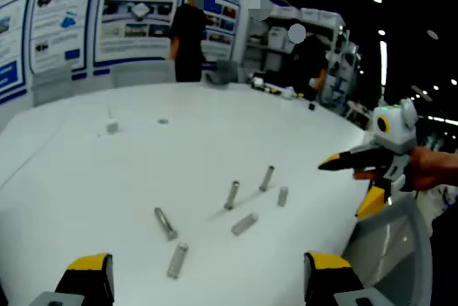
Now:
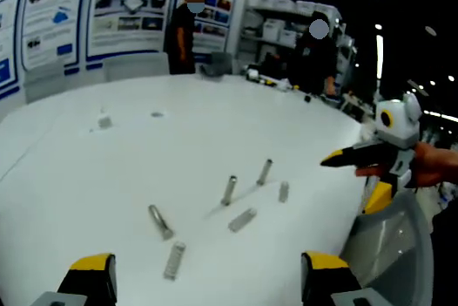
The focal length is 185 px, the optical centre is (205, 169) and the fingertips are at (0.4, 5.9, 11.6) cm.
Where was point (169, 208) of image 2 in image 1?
[172, 210]
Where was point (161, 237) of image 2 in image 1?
[165, 238]
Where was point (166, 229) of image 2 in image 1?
[171, 231]
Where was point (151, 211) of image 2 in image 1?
[157, 213]
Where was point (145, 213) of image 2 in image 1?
[151, 215]
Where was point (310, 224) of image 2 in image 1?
[310, 227]
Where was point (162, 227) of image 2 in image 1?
[167, 229]
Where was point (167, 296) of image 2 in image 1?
[169, 296]
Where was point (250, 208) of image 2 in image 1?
[252, 213]
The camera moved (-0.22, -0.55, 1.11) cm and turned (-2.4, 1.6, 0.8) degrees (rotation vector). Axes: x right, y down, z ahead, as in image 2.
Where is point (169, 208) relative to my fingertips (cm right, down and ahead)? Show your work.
In image 1: (172, 210)
Lens distortion: small
With the camera's turn undone = (172, 210) rotated by (2.4, -1.6, -0.8) degrees = (167, 203)
Disparity in y = 203 − 208 = -5 px, too small to triangulate
Depth by eye ≈ 28.9 cm
Right of the camera ≈ -5.9 cm
Down from the camera ≈ 6.2 cm
Offset = (right, down, depth) − fingertips = (-5.9, 6.2, 28.9) − (0.4, 5.9, 11.6) = (-6.3, 0.3, 17.3) cm
If I closed now, would that point be between the fingertips? no
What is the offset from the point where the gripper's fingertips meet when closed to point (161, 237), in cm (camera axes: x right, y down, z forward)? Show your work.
In image 1: (165, 238)
Lens distortion: small
With the camera's turn undone = (165, 238) rotated by (2.4, -1.6, -0.8) degrees = (161, 230)
Disparity in y = 230 − 237 = -7 px, too small to triangulate
Depth by eye ≈ 24.6 cm
Right of the camera ≈ -6.3 cm
Down from the camera ≈ 9.6 cm
Offset = (right, down, depth) − fingertips = (-6.3, 9.6, 24.6) − (0.4, 5.9, 11.6) = (-6.7, 3.7, 13.0) cm
If I closed now, would that point be between the fingertips? no
